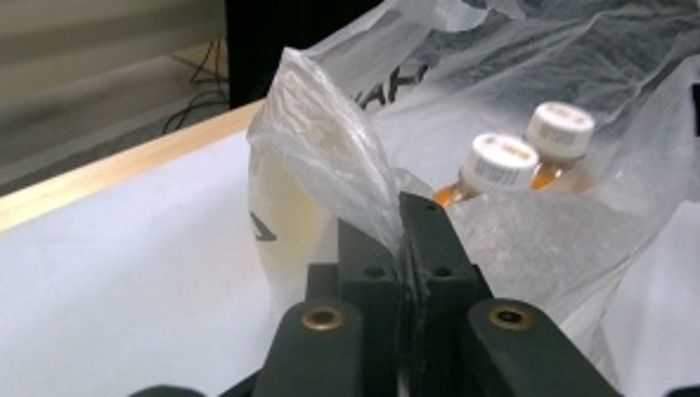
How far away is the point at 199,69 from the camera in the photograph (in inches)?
84.30

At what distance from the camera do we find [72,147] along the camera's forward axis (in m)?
1.821

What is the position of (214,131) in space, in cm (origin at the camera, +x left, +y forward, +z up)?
(14.8, 55.4, 7.3)

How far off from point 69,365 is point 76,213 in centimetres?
14.9

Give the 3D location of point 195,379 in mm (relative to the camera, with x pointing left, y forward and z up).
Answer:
(92, 300, -107)

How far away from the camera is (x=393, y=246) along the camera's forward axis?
0.095 meters

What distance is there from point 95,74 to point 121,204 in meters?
1.432

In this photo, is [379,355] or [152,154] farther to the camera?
[152,154]

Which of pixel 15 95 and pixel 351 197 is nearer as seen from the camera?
pixel 351 197

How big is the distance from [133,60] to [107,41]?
0.118 meters

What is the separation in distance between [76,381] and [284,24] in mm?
1266

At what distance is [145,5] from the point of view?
168.0 centimetres

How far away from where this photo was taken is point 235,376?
30.5 cm

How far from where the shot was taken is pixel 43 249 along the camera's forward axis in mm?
368

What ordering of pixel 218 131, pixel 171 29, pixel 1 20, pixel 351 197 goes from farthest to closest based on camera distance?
pixel 171 29
pixel 1 20
pixel 218 131
pixel 351 197

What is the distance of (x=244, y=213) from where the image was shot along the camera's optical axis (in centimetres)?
43.2

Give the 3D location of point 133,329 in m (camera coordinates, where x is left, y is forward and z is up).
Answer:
(0.138, 0.322, -0.084)

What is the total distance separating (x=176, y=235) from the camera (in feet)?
1.310

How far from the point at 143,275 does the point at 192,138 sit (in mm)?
211

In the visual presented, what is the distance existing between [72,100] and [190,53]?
1.560ft

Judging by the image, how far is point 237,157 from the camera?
0.502m

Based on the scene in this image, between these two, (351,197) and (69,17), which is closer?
(351,197)

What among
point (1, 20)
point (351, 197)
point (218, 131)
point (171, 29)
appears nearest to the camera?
point (351, 197)
